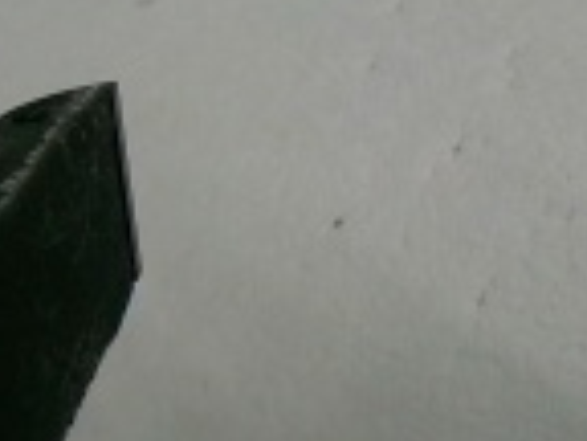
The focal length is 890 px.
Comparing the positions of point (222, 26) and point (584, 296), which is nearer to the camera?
point (584, 296)

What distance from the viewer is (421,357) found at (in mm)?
140

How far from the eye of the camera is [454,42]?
0.181 meters

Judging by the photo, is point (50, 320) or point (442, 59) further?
point (442, 59)

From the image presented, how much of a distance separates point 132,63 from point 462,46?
6.9 centimetres

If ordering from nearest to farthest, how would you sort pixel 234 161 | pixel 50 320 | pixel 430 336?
pixel 50 320, pixel 430 336, pixel 234 161

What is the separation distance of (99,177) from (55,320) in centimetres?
1.9

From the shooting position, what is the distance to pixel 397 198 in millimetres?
159

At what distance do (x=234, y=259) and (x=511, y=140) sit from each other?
5.6 centimetres

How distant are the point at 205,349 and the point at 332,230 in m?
0.030

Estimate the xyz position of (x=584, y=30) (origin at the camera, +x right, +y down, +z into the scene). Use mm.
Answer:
(61, -40, 180)

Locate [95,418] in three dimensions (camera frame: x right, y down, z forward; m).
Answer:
(-0.030, 0.030, 0.141)

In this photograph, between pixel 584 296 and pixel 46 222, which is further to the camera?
pixel 584 296

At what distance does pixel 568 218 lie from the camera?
15.3 cm

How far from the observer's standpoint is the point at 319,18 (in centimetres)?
19.0

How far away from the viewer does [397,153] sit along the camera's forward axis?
16.6 cm

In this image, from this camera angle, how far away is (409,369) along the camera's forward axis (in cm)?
13.9

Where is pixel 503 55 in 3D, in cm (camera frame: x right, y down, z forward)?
(4.3, -3.4, 17.8)

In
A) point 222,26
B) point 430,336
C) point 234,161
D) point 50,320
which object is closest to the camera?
point 50,320

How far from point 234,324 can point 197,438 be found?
0.020m

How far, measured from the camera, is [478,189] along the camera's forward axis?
15.8 cm

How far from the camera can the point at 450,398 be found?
0.136 m
